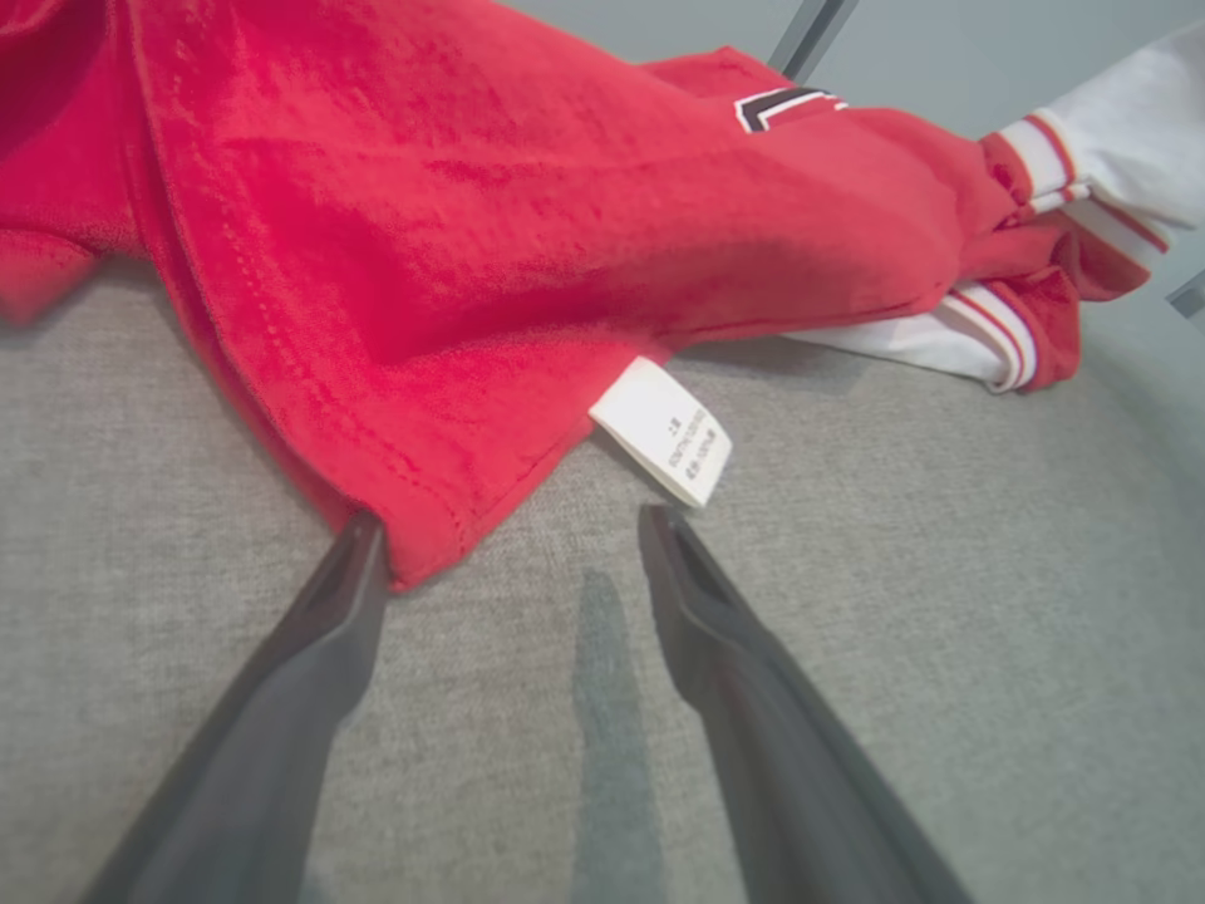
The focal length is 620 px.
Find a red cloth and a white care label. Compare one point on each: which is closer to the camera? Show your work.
Red cloth: at (452, 211), depth ≈ 11.6 cm
White care label: at (647, 409), depth ≈ 13.7 cm
Compare the depths: 11.6 < 13.7
Closer: red cloth
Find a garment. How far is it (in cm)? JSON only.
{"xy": [1126, 158], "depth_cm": 19.6}
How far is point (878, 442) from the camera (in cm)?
17.2
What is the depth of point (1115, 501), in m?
0.21
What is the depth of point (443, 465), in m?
0.11
